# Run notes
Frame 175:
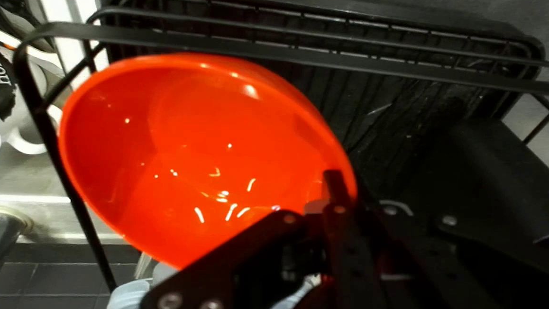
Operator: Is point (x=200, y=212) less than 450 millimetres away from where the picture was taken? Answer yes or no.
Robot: Yes
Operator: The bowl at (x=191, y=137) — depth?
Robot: About 193 millimetres
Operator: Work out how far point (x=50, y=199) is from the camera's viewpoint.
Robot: About 397 millimetres
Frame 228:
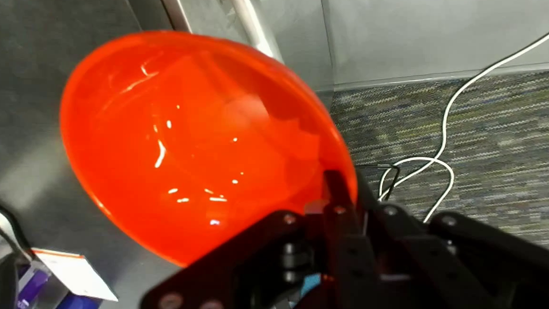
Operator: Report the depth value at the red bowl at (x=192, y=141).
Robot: About 194 millimetres
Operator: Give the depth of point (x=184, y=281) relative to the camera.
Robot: About 89 millimetres
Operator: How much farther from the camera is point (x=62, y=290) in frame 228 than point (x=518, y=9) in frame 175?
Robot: 409 millimetres
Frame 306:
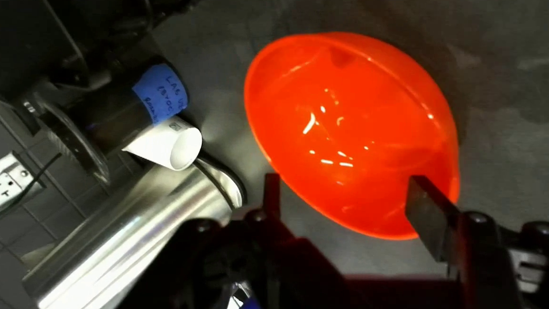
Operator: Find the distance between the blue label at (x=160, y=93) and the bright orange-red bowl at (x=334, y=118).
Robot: About 196 millimetres
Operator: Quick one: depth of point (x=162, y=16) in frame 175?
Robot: About 176 millimetres
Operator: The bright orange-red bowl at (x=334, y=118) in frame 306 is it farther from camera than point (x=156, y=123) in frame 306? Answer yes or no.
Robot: No
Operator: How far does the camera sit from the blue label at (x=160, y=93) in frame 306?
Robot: About 356 millimetres
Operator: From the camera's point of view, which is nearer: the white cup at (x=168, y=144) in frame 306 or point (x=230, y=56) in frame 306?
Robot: Point (x=230, y=56) in frame 306
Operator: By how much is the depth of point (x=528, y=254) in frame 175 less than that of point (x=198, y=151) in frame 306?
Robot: 363 millimetres
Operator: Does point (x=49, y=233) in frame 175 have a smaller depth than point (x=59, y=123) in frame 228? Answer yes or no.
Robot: No
